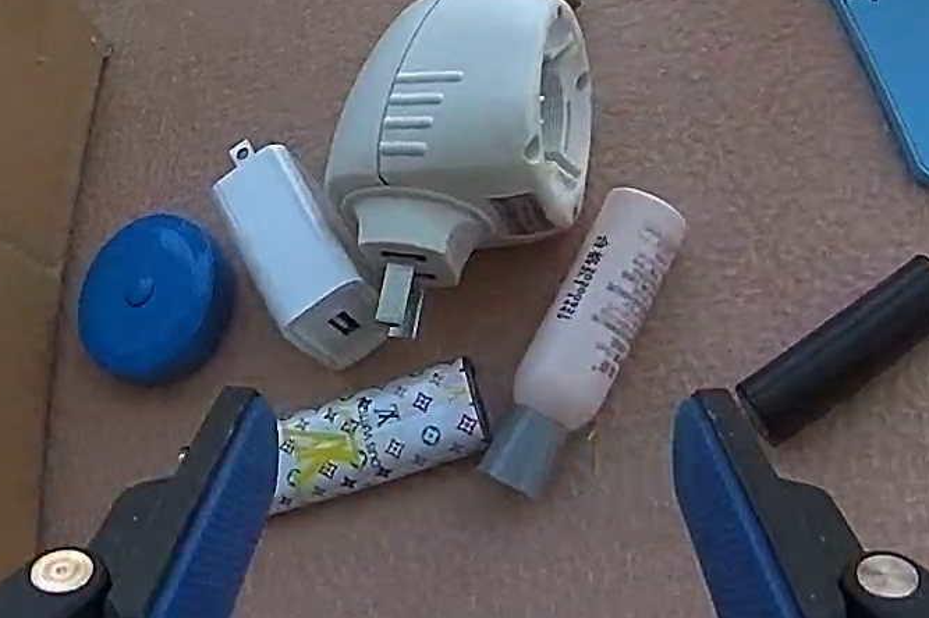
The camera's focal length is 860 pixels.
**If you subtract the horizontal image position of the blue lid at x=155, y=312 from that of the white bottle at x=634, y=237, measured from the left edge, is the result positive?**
Yes.

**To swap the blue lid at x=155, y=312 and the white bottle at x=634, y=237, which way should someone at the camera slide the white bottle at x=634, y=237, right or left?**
Left.

